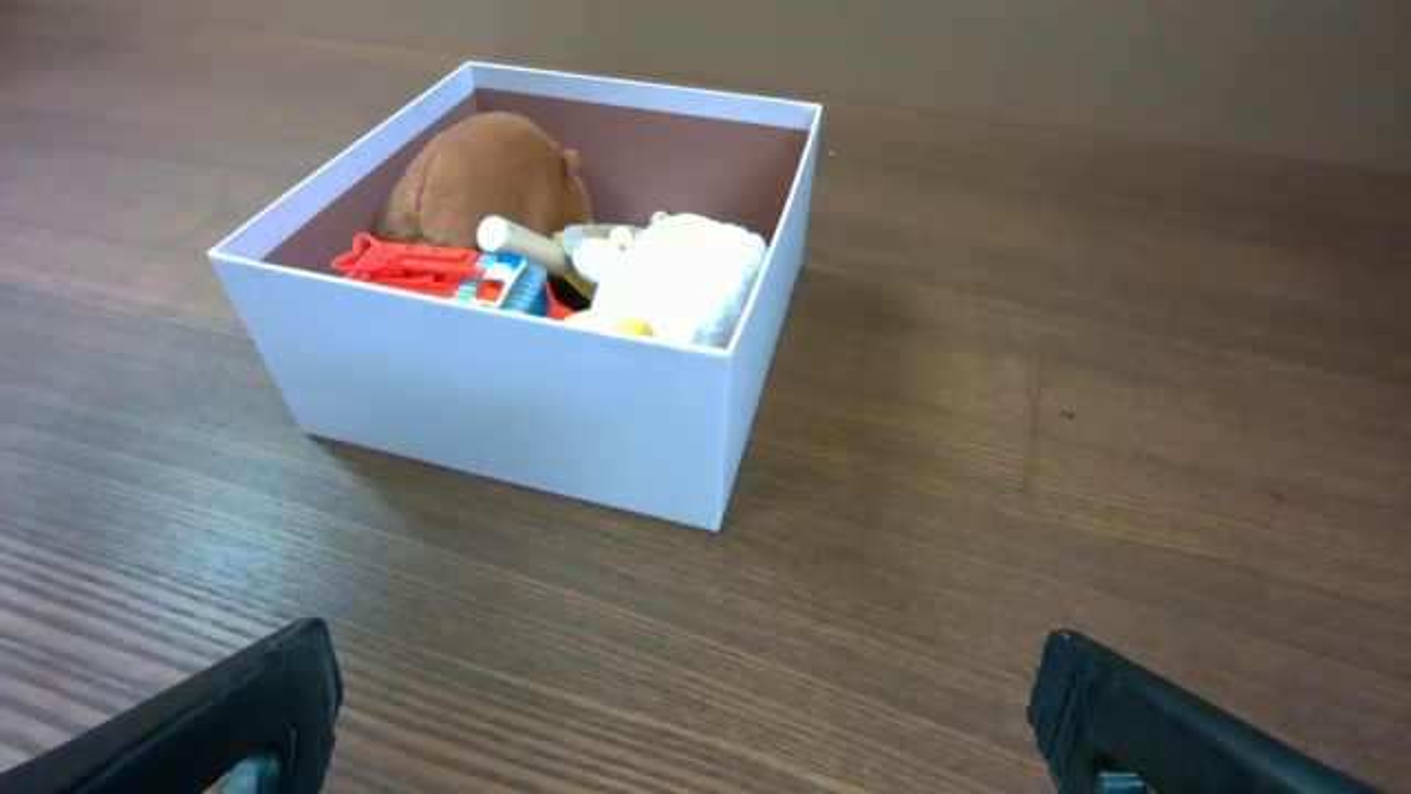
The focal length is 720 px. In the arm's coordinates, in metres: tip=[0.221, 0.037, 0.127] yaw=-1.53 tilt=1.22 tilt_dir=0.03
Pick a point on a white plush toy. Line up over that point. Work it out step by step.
White plush toy: pixel (677, 274)
Where the gripper would land: below the picture
Offset right in the picture ≈ -0.007 m
Offset up in the picture ≈ 0.195 m
Picture right, in the arm's axes = (cos(yaw), sin(yaw)) = (cos(-1.53), sin(-1.53)) = (0.041, -0.999)
Picture up, in the arm's axes = (-sin(yaw), cos(yaw)) = (0.999, 0.041)
Move = offset right · picture right + offset up · picture up = -0.007 · (0.041, -0.999) + 0.195 · (0.999, 0.041) = (0.195, 0.015) m
Goal = tip + move = (0.221, 0.037) + (0.195, 0.015) = (0.416, 0.052) m
Length of the move = √(0.195² + 0.015²) = 0.196 m
Lined up to begin with (within 0.02 m)? 0.196 ≥ 0.02, so no
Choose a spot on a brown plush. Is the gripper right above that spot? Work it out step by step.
Brown plush: pixel (492, 168)
Where the gripper would land: below the picture
Offset right in the picture ≈ -0.093 m
Offset up in the picture ≈ 0.258 m
Picture right, in the arm's axes = (cos(yaw), sin(yaw)) = (cos(-1.53), sin(-1.53)) = (0.041, -0.999)
Picture up, in the arm's axes = (-sin(yaw), cos(yaw)) = (0.999, 0.041)
Move = offset right · picture right + offset up · picture up = -0.093 · (0.041, -0.999) + 0.258 · (0.999, 0.041) = (0.254, 0.103) m
Goal = tip + move = (0.221, 0.037) + (0.254, 0.103) = (0.475, 0.140) m
Length of the move = √(0.254² + 0.103²) = 0.274 m
Lined up (within 0.02 m)? 0.274 ≥ 0.02, so no
